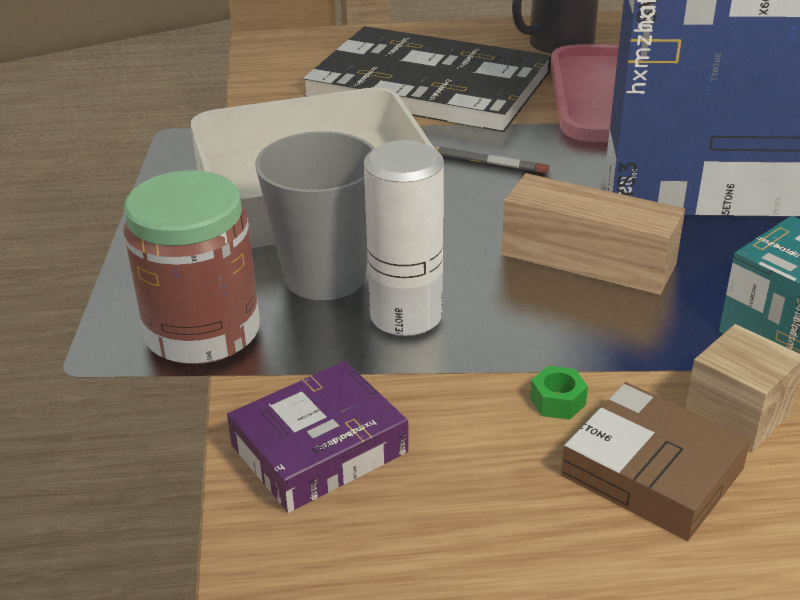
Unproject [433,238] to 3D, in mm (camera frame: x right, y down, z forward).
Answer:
(23, -42, 734)

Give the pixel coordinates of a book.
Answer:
[435,75]

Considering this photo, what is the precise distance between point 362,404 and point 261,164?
0.690 ft

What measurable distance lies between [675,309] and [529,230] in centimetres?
12.5

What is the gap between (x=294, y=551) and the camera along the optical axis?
620mm

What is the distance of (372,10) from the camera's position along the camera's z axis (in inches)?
82.12

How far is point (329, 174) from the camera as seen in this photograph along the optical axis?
830mm

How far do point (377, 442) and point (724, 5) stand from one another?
1.372 feet

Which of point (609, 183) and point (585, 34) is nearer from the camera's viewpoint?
point (609, 183)

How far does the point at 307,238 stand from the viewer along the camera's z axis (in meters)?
0.774

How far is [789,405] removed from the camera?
69.7 cm

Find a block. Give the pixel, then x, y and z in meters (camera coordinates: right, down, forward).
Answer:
(592, 232), at (0.144, -0.051, 0.810)

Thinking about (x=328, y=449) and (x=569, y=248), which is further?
(x=569, y=248)

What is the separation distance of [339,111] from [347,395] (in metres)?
0.399

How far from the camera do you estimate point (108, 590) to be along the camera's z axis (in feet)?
5.550

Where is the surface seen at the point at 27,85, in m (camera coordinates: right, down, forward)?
(-1.098, -0.632, 3.194)

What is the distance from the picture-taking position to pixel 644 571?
23.81 inches

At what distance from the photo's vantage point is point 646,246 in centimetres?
79.6

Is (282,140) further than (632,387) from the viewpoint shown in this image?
Yes
